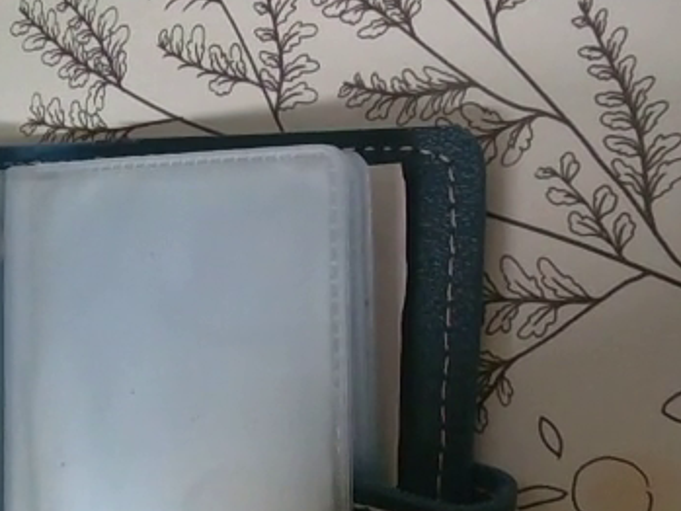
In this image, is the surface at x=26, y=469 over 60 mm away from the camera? Yes
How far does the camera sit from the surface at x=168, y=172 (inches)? 3.9 in
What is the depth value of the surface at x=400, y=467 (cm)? 9.3 cm
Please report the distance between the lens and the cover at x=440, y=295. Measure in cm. 9.2 cm
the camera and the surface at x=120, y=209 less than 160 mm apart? Yes
